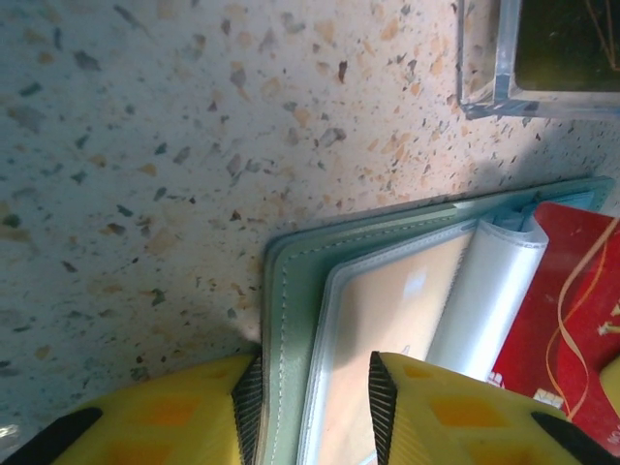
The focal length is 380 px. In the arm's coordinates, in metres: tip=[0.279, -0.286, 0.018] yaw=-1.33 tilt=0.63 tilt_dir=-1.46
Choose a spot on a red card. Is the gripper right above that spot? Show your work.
Red card: at (557, 311)
Spot straight below the gripper: (315, 370)
Offset right in the picture ~ 0.082 m
Offset up in the picture ~ -0.009 m, after correcting for the viewing angle (in raw pixels, the point is above the landing spot)
Picture right, in the arm's axes = (cos(yaw), sin(yaw)) = (cos(-1.33), sin(-1.33)) = (0.238, -0.971)
Picture up, in the arm's axes = (-sin(yaw), cos(yaw)) = (0.971, 0.238)
Move = offset right * picture right + offset up * picture up = 0.082 * (0.238, -0.971) + (-0.009) * (0.971, 0.238) = (0.011, -0.082) m
New position = tip + move = (0.279, -0.286) + (0.011, -0.082) = (0.290, -0.368) m
Distance to move = sqrt(0.011**2 + (-0.082)**2) = 0.083 m
Lined up (within 0.02 m)? 0.083 >= 0.02, so no
